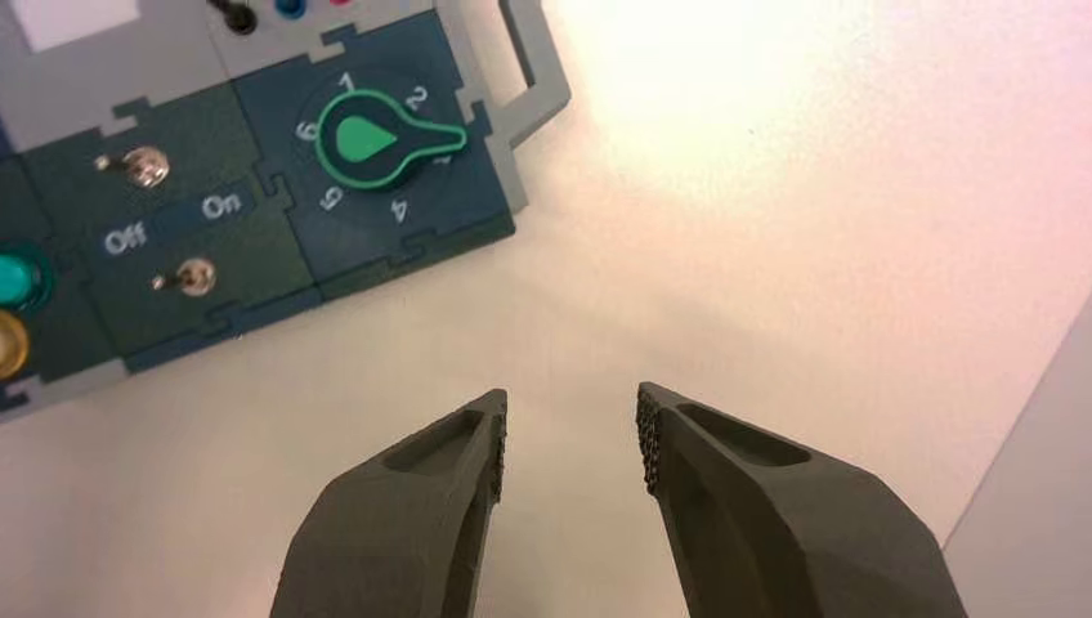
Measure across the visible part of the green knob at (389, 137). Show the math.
True span ≈ 3.9 cm
Opposite edges: (367, 189), (403, 107)
Span in pixels = sqrt((403 - 367)^2 + (189 - 107)^2) = 90 px
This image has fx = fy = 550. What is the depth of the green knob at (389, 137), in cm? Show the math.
Depth = focal length * true span / span in pixels = 550 * 3.9 / 90 = 23.8 cm
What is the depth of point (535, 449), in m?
0.368
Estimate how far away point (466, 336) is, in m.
0.355
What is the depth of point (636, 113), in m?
0.347
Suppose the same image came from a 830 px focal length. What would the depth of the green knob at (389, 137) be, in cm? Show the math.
Depth = focal length * true span / span in pixels = 830 * 3.9 / 90 = 36.0 cm
